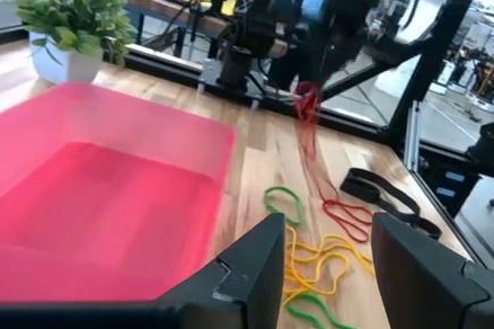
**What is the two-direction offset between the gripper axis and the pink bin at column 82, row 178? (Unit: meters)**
left: 0.230 m; down: 0.077 m

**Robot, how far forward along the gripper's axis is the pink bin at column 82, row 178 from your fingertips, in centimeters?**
23.9 cm

